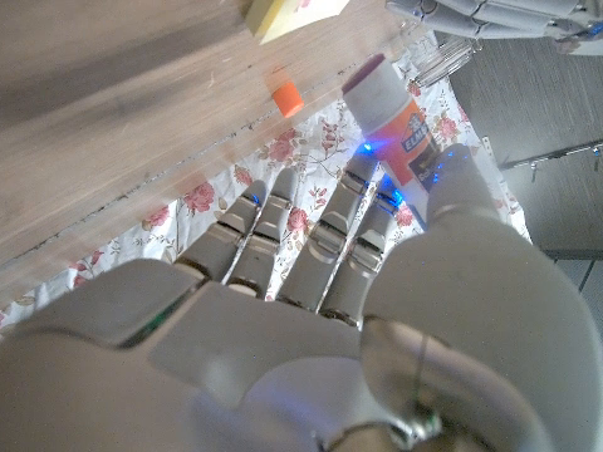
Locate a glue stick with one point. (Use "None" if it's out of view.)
x=393, y=122

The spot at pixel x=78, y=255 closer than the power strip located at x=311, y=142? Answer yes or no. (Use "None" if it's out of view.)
None

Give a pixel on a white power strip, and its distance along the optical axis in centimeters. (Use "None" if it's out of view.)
None

